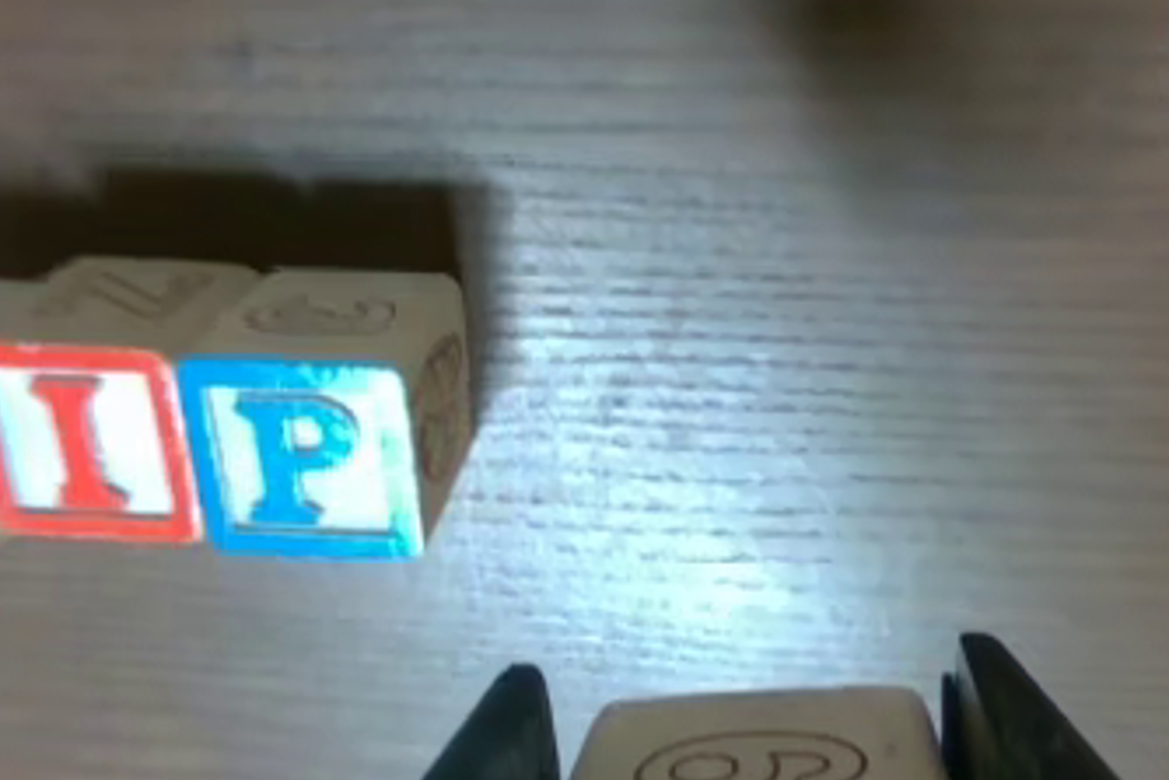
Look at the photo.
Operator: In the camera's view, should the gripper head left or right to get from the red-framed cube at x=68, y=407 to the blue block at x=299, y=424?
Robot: right
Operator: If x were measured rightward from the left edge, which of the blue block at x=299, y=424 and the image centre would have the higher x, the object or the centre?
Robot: the centre
